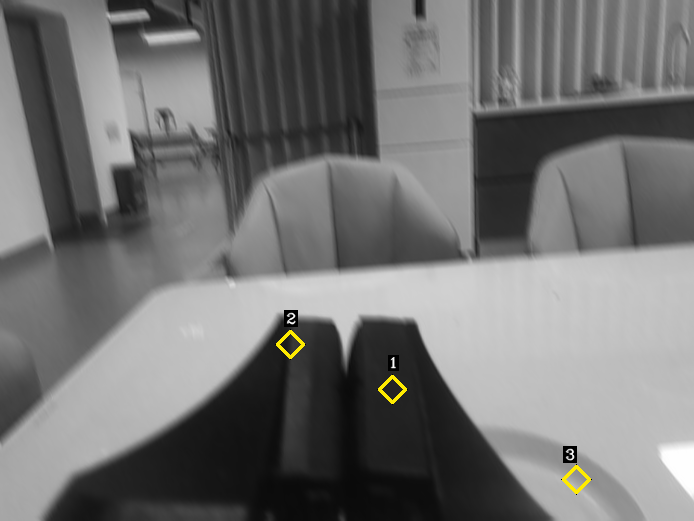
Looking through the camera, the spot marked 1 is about 0.09 meters away.
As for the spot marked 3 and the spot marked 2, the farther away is the spot marked 3.
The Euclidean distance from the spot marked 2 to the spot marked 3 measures 0.37 meters.
